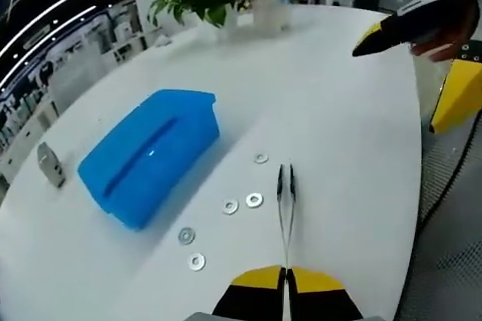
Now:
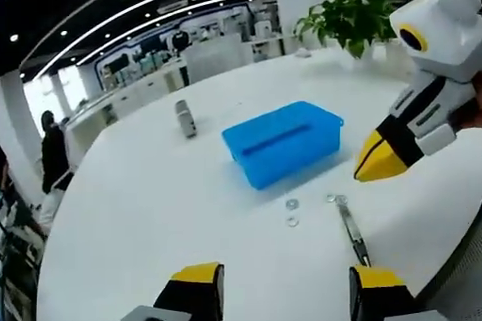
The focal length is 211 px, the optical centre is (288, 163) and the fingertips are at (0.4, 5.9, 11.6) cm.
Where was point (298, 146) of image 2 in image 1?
[170, 149]
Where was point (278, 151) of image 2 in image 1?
[147, 167]
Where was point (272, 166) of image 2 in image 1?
[146, 190]
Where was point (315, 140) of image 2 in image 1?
[189, 132]
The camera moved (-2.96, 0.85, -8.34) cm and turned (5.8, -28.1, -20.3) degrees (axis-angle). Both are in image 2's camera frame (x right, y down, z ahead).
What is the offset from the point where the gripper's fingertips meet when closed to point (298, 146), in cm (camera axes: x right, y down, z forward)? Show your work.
Same point in image 1: (170, 149)
Lens distortion: too large to triangulate
Estimated depth ≈ 29.1 cm
Right of the camera = (x − centre x) × depth / focal length = (298 − 288) × 29.1 / 211 = 1.4 cm
Down from the camera = (y − centre y) × depth / focal length = (146 − 163) × 29.1 / 211 = -2.3 cm
Offset = (right, down, depth) − fingertips = (1.4, -2.3, 29.1) − (0.4, 5.9, 11.6) = (1.0, -8.2, 17.5) cm
Between the fingers? no
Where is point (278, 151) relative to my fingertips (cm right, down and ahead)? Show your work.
Same point in image 1: (147, 167)
Lens distortion: too large to triangulate
Estimated depth ≈ 27.7 cm
Right of the camera = (x − centre x) × depth / focal length = (278 − 288) × 27.7 / 211 = -1.3 cm
Down from the camera = (y − centre y) × depth / focal length = (151 − 163) × 27.7 / 211 = -1.6 cm
Offset = (right, down, depth) − fingertips = (-1.3, -1.6, 27.7) − (0.4, 5.9, 11.6) = (-1.7, -7.5, 16.1) cm
Between the fingers? no
